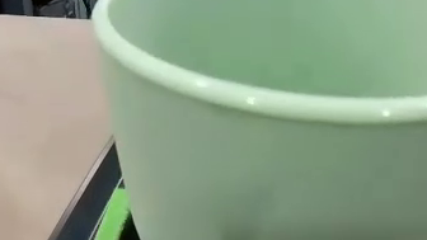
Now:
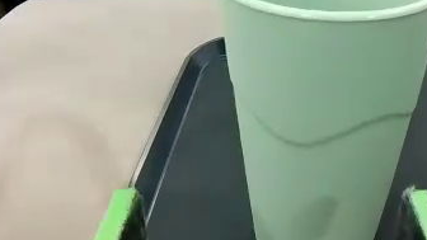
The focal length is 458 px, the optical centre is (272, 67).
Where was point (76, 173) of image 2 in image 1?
out of view
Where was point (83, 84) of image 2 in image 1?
[7, 130]
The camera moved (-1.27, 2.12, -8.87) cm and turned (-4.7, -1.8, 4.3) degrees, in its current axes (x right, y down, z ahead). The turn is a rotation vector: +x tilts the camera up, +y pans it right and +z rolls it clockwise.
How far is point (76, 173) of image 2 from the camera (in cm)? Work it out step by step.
In image 1: out of view, so can't triangulate
Estimated depth ~ 30.7 cm
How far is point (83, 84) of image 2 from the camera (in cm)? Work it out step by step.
In image 1: (7, 130)
Lens distortion: too large to triangulate
Estimated depth ~ 41.0 cm
